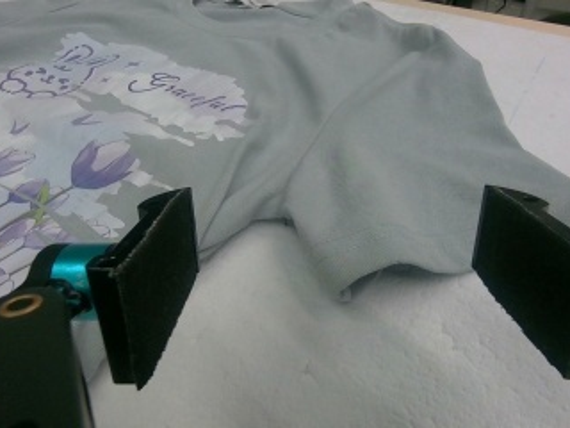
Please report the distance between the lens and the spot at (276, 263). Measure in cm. around 15.1 cm
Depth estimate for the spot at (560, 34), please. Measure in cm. around 28.8 cm
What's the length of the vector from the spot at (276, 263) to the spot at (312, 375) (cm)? around 4.6 cm
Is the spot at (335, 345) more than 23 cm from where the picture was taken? no
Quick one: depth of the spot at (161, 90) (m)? around 0.246 m
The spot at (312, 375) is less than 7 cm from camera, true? no
